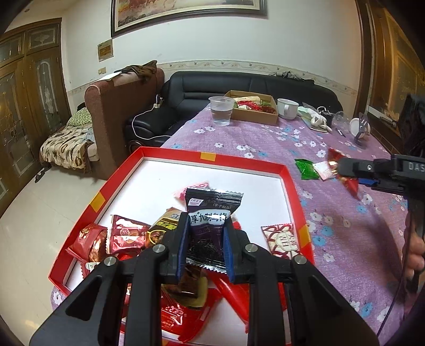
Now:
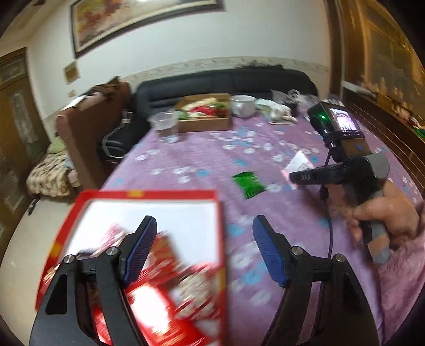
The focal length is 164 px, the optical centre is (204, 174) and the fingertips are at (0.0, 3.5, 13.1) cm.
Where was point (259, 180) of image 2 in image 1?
[311, 168]
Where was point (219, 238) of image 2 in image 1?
[294, 203]
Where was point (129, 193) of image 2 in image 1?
[200, 155]
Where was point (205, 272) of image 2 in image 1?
[288, 230]
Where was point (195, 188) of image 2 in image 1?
[266, 161]
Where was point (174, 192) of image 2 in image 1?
[247, 161]
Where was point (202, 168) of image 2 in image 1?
[261, 150]
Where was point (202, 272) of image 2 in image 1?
[285, 230]
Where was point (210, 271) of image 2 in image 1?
[292, 229]
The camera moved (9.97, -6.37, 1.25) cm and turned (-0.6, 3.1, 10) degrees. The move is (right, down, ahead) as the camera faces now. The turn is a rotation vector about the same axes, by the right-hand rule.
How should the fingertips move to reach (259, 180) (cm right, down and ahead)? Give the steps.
Same point in image 1: (311, 168)
Lens distortion: too large to triangulate
Depth by eye ≈ 28.8 cm
Right of the camera ≈ 10.2 cm
Down from the camera ≈ 1.2 cm
Offset = (right, down, depth) - fingertips = (10.2, 1.2, 28.8) - (0.0, 3.5, 13.1) = (10.2, -2.3, 15.7) cm
Between the fingers? no
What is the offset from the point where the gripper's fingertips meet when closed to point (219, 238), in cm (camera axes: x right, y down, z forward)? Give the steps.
Same point in image 1: (294, 203)
Lens distortion: too large to triangulate
Depth by eye ≈ 19.5 cm
Right of the camera ≈ 1.9 cm
Down from the camera ≈ 8.1 cm
Offset = (right, down, depth) - fingertips = (1.9, 8.1, 19.5) - (0.0, 3.5, 13.1) = (1.9, 4.6, 6.4) cm
Between the fingers? no
